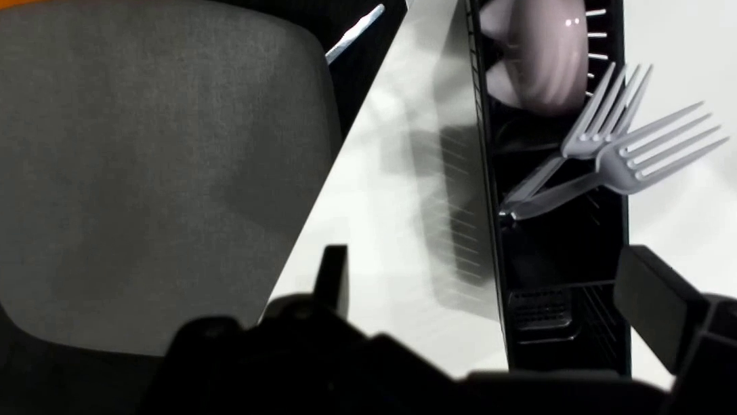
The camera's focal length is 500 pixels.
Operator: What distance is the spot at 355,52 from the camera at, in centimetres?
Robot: That's 103.3 cm.
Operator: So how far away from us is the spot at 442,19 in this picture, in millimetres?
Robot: I'd say 341 mm.
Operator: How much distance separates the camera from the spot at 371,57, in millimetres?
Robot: It's about 1032 mm away.
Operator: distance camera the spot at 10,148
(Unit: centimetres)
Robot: I'd say 67.2 cm.
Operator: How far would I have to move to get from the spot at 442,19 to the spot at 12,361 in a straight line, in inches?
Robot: I get 60.0 in.
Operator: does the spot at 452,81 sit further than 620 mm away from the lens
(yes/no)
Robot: No
